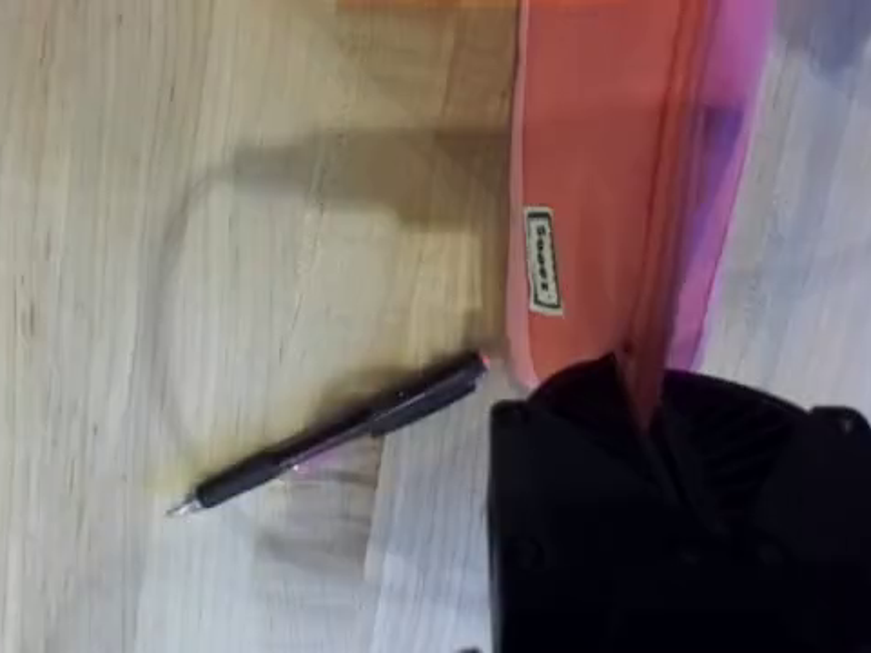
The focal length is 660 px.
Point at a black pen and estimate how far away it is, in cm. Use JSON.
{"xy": [440, 387], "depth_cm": 26.5}
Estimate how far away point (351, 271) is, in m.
0.266
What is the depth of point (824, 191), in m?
0.269
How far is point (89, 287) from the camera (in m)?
0.263
